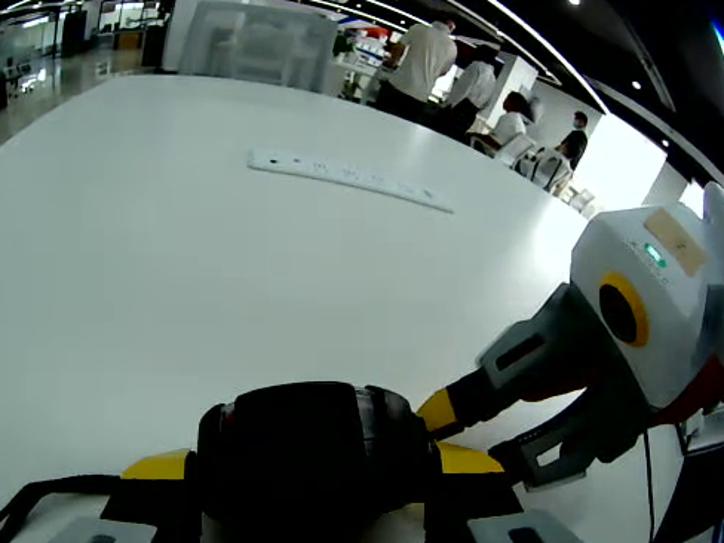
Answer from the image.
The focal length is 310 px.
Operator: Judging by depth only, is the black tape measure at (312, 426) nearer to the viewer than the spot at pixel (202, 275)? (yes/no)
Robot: yes
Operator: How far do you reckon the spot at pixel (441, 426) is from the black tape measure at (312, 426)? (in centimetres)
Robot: Looks like 9.5 centimetres.
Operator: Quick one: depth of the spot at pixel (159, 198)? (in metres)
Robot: Looks like 0.224 metres.
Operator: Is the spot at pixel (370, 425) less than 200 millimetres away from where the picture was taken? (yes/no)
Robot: yes
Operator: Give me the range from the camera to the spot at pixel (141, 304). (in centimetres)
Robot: I'd say 15.3 centimetres.
